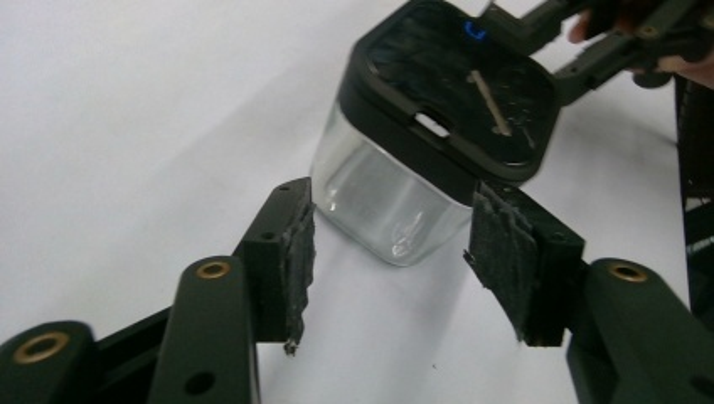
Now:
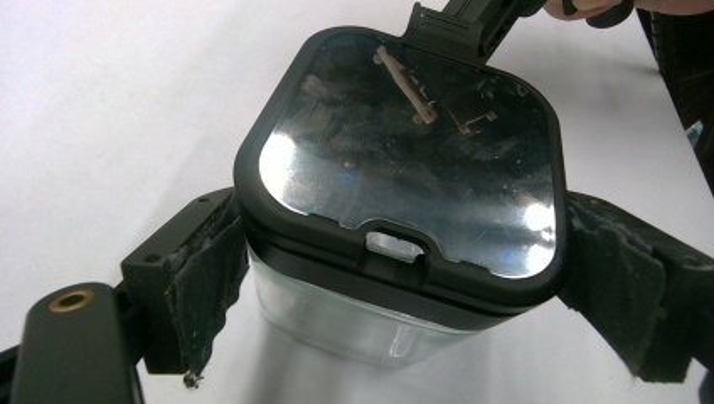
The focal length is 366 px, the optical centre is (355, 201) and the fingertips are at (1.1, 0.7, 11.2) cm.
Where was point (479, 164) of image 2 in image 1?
[501, 102]
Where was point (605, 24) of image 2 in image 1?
[647, 85]
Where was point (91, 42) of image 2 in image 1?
out of view
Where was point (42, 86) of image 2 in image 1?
out of view
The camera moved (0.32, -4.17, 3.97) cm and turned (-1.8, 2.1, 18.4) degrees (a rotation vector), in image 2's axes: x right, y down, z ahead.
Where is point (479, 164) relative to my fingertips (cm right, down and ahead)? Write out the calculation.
Same point in image 1: (501, 102)
Lens distortion: small
With the camera's turn undone = (501, 102) rotated by (1.8, -2.1, -18.4) degrees = (447, 52)
Parallax in y = 52 − 164 = -112 px
Pixels from centre = 52 − 201 = -149 px
Depth = (focal length × move down − pixels from centre × move ahead) ÷ parallax = (366 × (-4.17) − (-149) × 3.97) ÷ (-112) = (-1526.22 − (-591.53)) ÷ (-112) = -934.69 ÷ (-112) = 8.3 cm
Right of the camera = (x − centre x) × depth ÷ focal length = (479 − 355) × 8.3 ÷ 366 = 2.8 cm
Down from the camera = (y − centre y) × depth ÷ focal length = (164 − 201) × 8.3 ÷ 366 = -0.8 cm
Offset = (right, down, depth) − fingertips = (2.8, -0.8, 8.3) − (1.1, 0.7, 11.2) = (1.7, -1.5, -2.9) cm
Would closing now pinch that exact spot? no
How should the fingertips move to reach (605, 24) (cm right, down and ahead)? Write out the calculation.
Same point in image 1: (647, 85)
Lens distortion: small
With the camera's turn undone = (647, 85) rotated by (1.8, -2.1, -18.4) degrees = (578, -8)
Parallax in y = -8 − 24 = -32 px
Pixels from centre = -8 − 201 = -209 px
Depth = (focal length × move down − pixels from centre × move ahead) ÷ parallax = (366 × (-4.17) − (-209) × 3.97) ÷ (-32) = (-1526.22 − (-829.73)) ÷ (-32) = -696.49 ÷ (-32) = 21.8 cm
Right of the camera ≈ 15.1 cm
Down from the camera ≈ -10.7 cm
Offset = (right, down, depth) − fingertips = (15.1, -10.7, 21.8) − (1.1, 0.7, 11.2) = (14.0, -11.4, 10.6) cm
Would closing now pinch that exact spot? no
